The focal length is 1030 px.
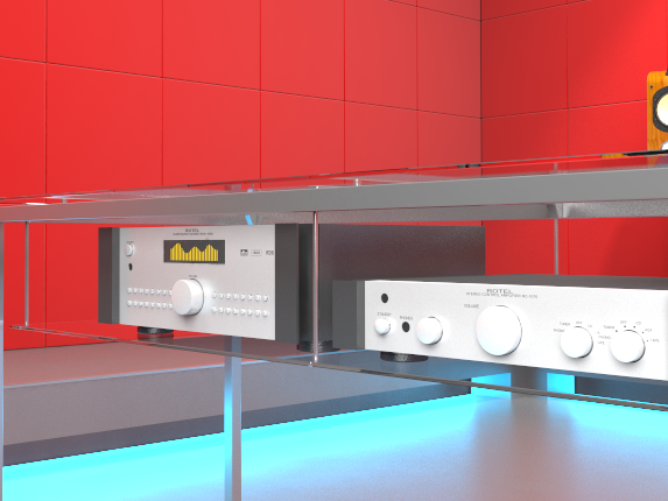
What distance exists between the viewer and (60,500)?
245cm

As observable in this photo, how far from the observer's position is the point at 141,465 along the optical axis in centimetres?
285

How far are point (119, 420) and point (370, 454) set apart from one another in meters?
0.73

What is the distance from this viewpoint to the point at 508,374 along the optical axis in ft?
3.51

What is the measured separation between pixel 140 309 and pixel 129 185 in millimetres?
2419

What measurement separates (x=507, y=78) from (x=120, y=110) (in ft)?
7.27

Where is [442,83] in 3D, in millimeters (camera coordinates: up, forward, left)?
(823, 5110, -530)

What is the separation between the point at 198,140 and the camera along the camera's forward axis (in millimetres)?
4040

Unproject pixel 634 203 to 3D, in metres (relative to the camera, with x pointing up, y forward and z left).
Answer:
(0.07, 1.46, -0.41)

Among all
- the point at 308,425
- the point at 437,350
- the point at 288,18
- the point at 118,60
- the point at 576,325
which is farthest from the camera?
the point at 288,18

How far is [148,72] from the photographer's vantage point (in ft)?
12.7

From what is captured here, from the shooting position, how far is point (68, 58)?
3619 mm

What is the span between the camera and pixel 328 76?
14.9 feet

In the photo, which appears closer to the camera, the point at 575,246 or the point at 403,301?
the point at 403,301

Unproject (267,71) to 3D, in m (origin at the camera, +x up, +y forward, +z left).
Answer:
(0.75, 4.29, 0.28)

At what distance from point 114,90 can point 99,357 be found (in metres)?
1.05

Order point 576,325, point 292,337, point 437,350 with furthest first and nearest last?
point 292,337 → point 437,350 → point 576,325

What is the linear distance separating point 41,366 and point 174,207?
1.86 m

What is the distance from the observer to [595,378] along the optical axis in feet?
3.44

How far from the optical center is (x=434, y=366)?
114 centimetres

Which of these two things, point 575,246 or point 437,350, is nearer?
point 437,350

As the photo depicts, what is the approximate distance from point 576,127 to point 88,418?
3.00m

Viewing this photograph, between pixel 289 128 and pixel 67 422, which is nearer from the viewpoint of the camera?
pixel 67 422
